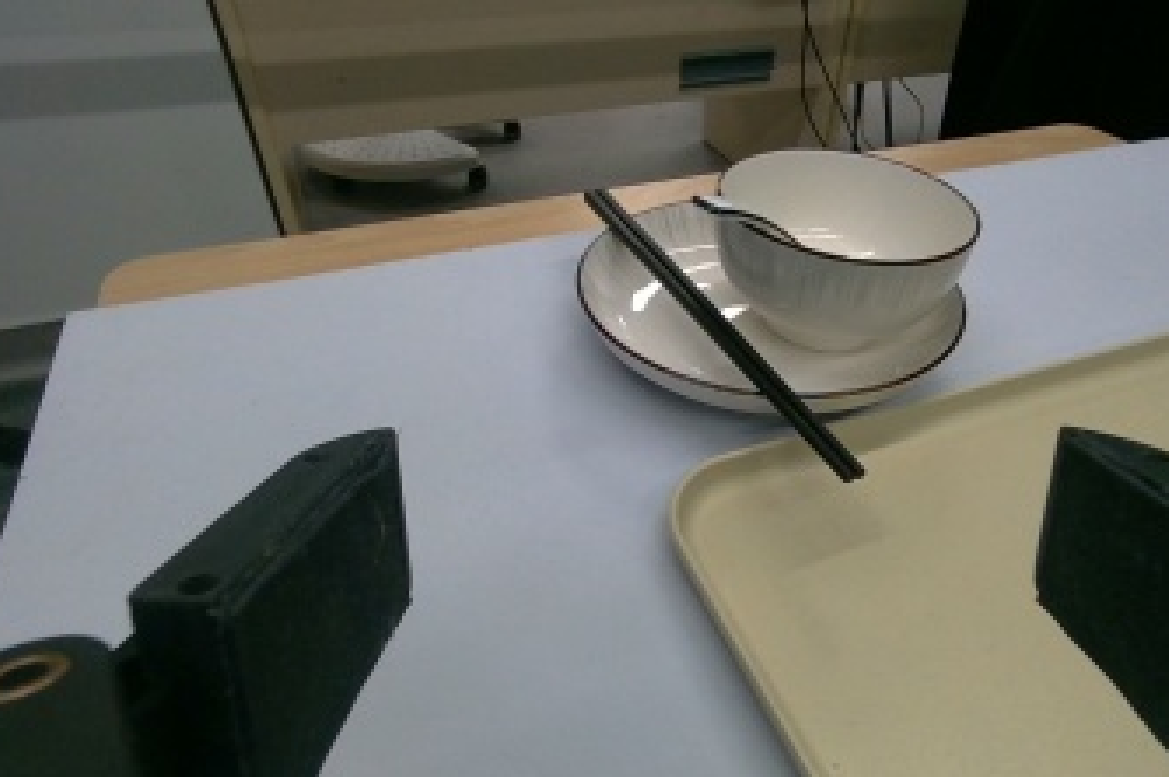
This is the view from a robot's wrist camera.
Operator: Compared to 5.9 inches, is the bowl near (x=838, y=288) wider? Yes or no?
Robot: no
